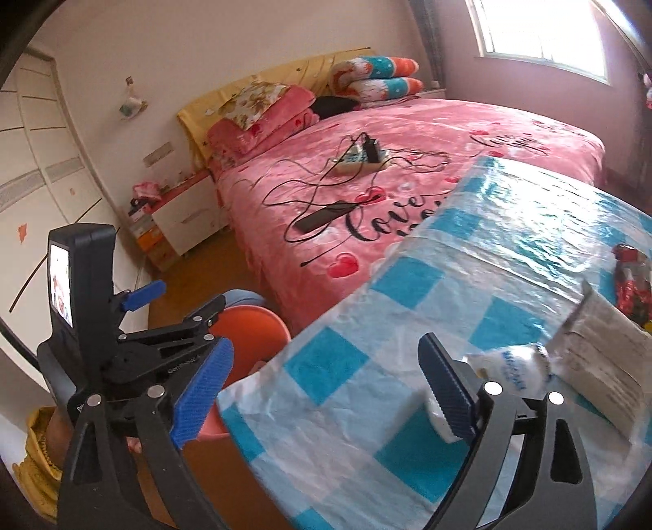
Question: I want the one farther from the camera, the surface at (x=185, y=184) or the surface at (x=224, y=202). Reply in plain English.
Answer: Of the surface at (x=185, y=184) and the surface at (x=224, y=202), the more distant from the viewpoint is the surface at (x=185, y=184).

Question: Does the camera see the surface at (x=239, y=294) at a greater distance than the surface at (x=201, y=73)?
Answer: No.

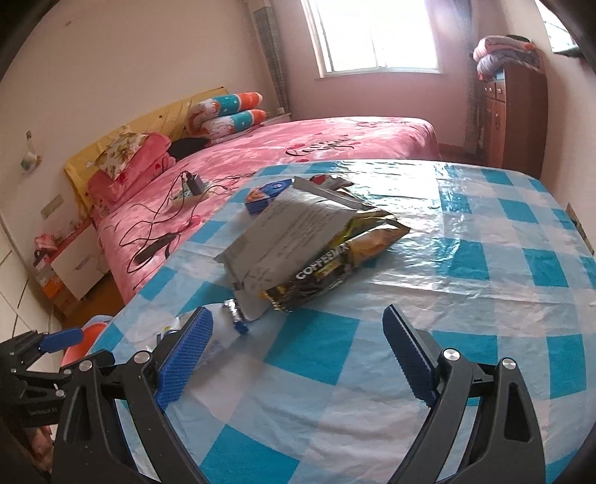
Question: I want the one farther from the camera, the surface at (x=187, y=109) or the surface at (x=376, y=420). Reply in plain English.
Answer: Of the surface at (x=187, y=109) and the surface at (x=376, y=420), the more distant from the viewpoint is the surface at (x=187, y=109).

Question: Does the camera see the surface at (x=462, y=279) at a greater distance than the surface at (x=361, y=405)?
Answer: Yes.

